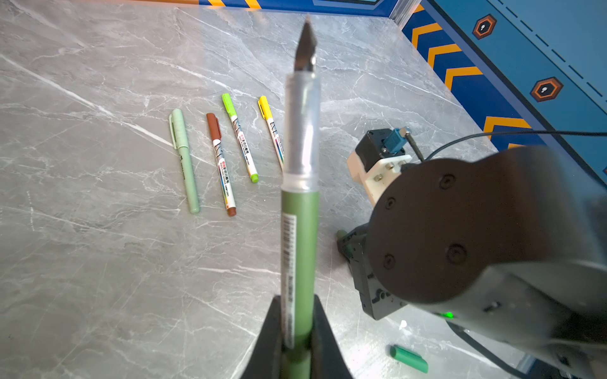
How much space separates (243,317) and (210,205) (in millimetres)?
120

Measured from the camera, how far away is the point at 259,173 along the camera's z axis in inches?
11.36

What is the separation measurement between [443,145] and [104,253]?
1.835 feet

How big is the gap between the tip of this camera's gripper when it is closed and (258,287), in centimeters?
15.1

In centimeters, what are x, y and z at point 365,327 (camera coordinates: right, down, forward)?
(8.0, 15.4, 24.6)

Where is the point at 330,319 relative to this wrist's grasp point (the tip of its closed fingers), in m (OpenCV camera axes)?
(0.038, 0.090, 0.144)

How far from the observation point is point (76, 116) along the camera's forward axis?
248mm

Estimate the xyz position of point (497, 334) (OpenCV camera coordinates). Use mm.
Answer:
(74, 51, 78)

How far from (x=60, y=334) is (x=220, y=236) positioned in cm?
14.0

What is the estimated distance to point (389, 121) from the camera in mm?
421

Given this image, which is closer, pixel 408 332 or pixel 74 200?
pixel 74 200

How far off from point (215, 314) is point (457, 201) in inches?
8.73

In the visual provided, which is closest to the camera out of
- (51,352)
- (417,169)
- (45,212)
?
(417,169)

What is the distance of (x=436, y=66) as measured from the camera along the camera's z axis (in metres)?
0.621

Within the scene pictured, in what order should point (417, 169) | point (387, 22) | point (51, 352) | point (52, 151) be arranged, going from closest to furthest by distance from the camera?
point (417, 169) → point (51, 352) → point (52, 151) → point (387, 22)

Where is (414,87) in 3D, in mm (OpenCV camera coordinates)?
(277, -217, 501)

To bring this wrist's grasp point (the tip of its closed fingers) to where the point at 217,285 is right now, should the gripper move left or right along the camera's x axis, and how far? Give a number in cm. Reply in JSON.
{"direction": "left", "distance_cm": 8.3}

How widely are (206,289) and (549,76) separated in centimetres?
73.1

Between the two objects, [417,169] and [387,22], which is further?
[387,22]

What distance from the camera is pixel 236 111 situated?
0.321 m

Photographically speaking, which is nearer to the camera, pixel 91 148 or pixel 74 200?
pixel 74 200

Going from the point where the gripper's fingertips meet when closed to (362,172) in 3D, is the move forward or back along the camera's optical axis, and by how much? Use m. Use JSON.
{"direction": "forward", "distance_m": 0.117}

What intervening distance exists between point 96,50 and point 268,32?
0.281 metres

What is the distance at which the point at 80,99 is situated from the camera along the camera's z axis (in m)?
0.258

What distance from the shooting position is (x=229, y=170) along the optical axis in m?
0.279

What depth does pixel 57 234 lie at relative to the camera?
0.199 metres

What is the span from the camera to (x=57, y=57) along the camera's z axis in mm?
271
